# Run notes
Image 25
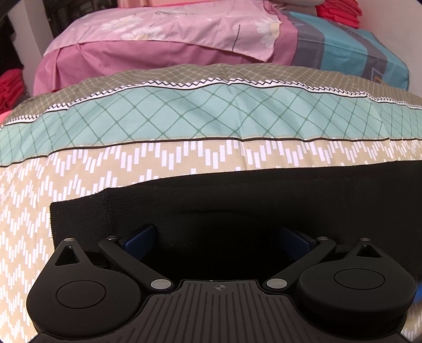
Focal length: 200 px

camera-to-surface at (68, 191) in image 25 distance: 15.6 cm
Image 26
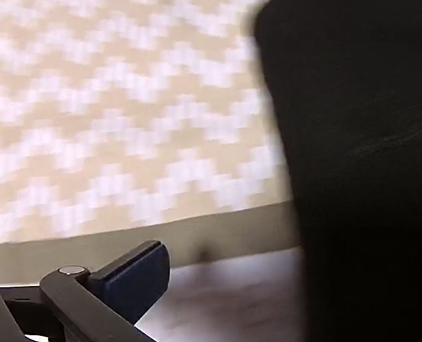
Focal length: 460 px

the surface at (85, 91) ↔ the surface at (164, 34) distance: 5.7 cm
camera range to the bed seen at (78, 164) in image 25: 16.8 cm
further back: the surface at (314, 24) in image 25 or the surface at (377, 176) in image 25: the surface at (314, 24) in image 25
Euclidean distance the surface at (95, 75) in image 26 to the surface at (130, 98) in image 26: 2.9 cm
